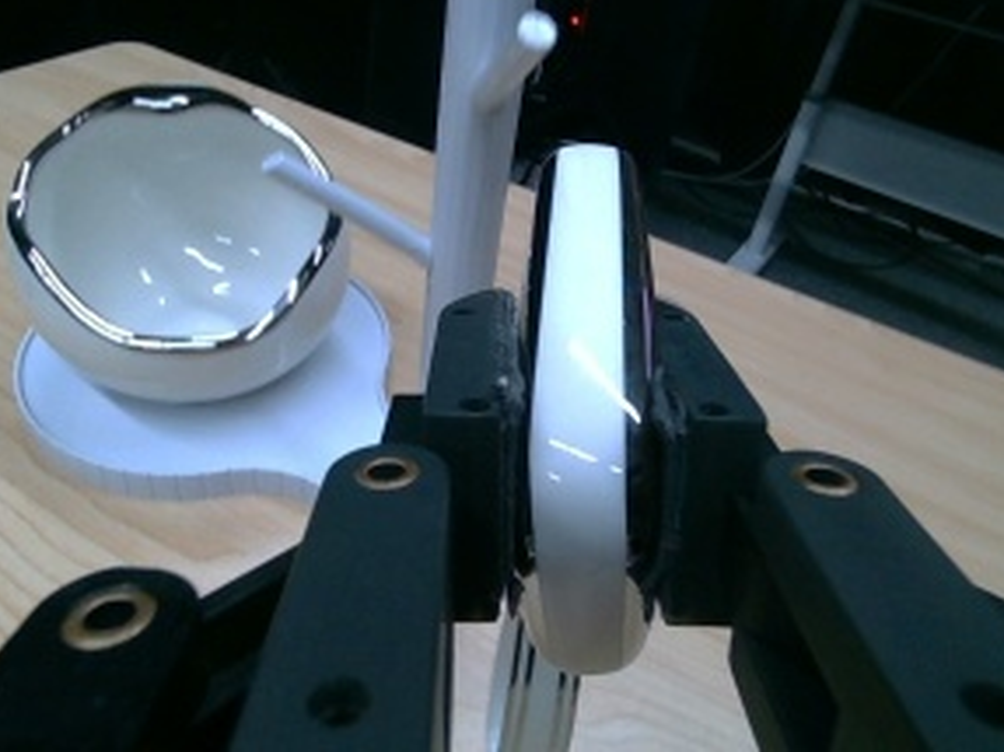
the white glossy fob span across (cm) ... 1.2
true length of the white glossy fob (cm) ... 7.3
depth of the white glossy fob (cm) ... 9.2
